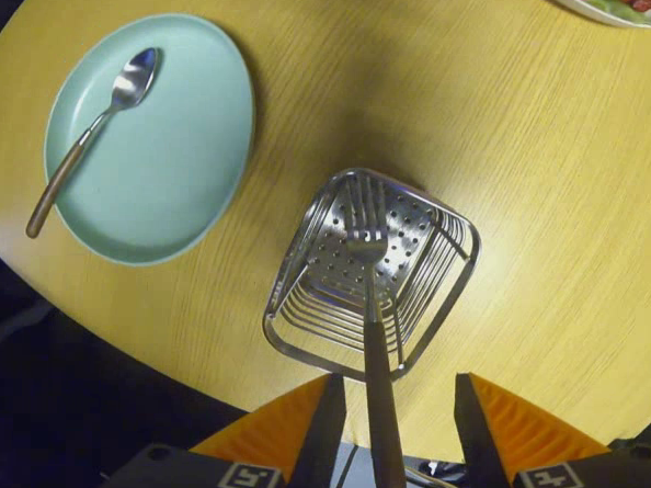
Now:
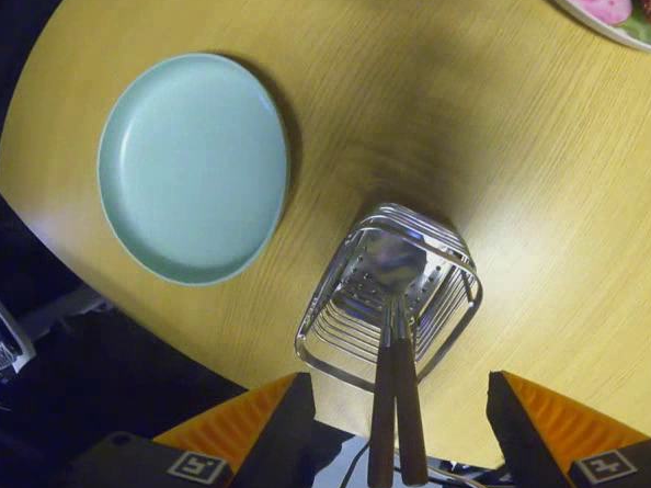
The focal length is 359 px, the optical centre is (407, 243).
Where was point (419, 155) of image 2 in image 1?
[388, 121]
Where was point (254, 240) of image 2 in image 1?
[211, 219]
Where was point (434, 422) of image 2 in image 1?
[419, 419]
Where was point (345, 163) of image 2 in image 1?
[310, 132]
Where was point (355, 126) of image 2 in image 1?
[321, 93]
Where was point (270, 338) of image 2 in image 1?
[230, 333]
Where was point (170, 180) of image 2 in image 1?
[122, 160]
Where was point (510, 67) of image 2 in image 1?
[479, 36]
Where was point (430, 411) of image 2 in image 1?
[412, 406]
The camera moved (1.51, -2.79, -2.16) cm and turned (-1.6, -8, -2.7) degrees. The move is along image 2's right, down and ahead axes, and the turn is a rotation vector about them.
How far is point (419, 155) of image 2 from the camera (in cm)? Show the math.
Match in image 1: (388, 121)
Lens distortion: too large to triangulate
Depth ≈ 24.2 cm
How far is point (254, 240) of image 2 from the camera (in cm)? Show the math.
Match in image 1: (211, 219)
Lens distortion: too large to triangulate
Depth ≈ 25.1 cm
